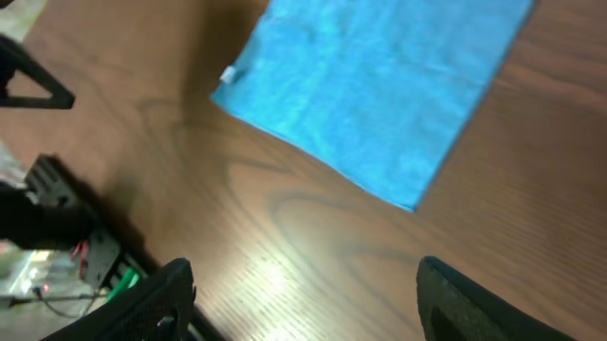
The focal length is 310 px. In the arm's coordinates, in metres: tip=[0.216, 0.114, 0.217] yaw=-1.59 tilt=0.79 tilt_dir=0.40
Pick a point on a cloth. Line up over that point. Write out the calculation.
Cloth: pixel (358, 76)
Going straight down, the gripper lands at: (390, 264)
Error right in the image ≈ -0.021 m
Error up in the image ≈ 0.210 m
Image right, in the arm's axes = (cos(yaw), sin(yaw)) = (cos(-1.59), sin(-1.59)) = (-0.019, -1.000)
Image up, in the arm's axes = (-sin(yaw), cos(yaw)) = (1.000, -0.019)
Move = error right × image right + error up × image up = -0.021 × (-0.019, -1.000) + 0.210 × (1.000, -0.019) = (0.210, 0.017) m
New position = tip + move = (0.216, 0.114) + (0.210, 0.017) = (0.426, 0.131) m
Distance to move = √(0.210² + 0.017²) = 0.211 m
Lined up before the move (within 0.02 m)? 0.211 ≥ 0.02, so no
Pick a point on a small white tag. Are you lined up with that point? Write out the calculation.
Small white tag: pixel (229, 75)
Going straight down, the gripper lands at: (390, 264)
Error right in the image ≈ -0.192 m
Error up in the image ≈ 0.241 m
Image right, in the arm's axes = (cos(yaw), sin(yaw)) = (cos(-1.59), sin(-1.59)) = (-0.019, -1.000)
Image up, in the arm's axes = (-sin(yaw), cos(yaw)) = (1.000, -0.019)
Move = error right × image right + error up × image up = -0.192 × (-0.019, -1.000) + 0.241 × (1.000, -0.019) = (0.245, 0.187) m
New position = tip + move = (0.216, 0.114) + (0.245, 0.187) = (0.461, 0.301) m
Distance to move = √(0.245² + 0.187²) = 0.308 m
Lined up (within 0.02 m)? 0.308 ≥ 0.02, so no
